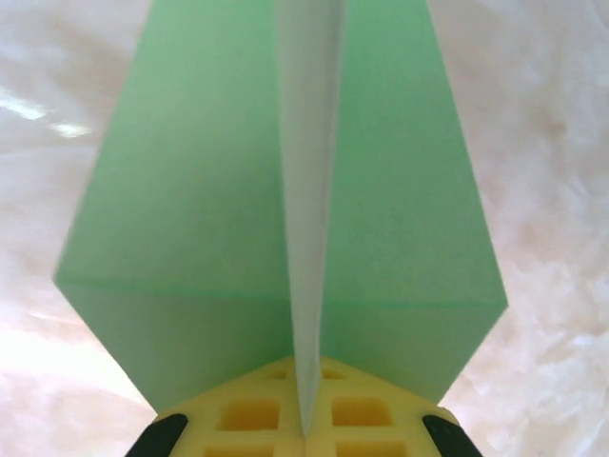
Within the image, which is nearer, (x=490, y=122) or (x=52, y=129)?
(x=52, y=129)

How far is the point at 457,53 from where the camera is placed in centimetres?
13.2

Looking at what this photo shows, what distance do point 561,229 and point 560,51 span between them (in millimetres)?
78

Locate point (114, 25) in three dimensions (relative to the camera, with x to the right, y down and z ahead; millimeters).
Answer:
(-49, -53, 95)

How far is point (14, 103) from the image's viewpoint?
0.302 ft

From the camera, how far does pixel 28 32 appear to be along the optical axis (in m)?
0.090

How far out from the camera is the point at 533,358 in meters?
0.191

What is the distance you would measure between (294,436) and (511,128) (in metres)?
0.145

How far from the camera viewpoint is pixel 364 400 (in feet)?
0.229

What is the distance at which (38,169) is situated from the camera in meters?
0.097

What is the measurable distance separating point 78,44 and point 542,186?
179 mm

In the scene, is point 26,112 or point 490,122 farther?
point 490,122

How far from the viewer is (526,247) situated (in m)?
0.169

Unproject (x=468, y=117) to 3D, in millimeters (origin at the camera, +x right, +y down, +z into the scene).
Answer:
(62, -43, 140)

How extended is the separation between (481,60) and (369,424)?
13.0 centimetres

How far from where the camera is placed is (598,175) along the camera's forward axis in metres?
0.175

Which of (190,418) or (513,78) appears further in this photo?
(513,78)
